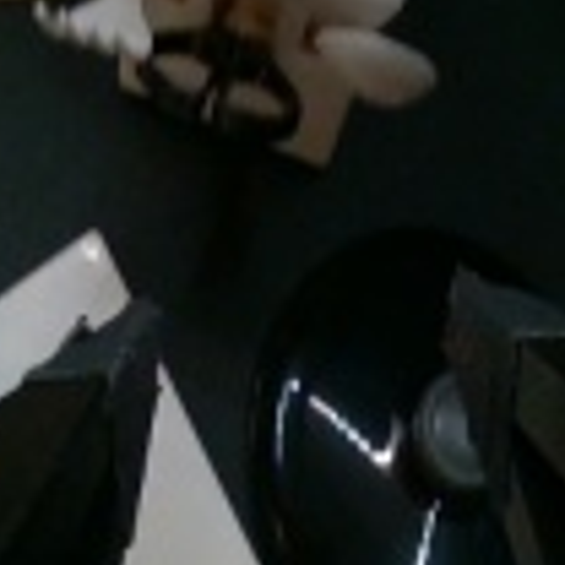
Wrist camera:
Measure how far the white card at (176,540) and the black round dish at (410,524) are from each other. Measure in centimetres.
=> 6.7
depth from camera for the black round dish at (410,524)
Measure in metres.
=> 0.248
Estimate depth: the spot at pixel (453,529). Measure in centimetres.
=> 24.9
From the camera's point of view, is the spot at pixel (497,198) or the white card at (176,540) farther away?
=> spot at pixel (497,198)
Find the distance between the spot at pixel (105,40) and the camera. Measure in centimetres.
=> 19.7
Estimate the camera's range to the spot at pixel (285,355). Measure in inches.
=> 10.2
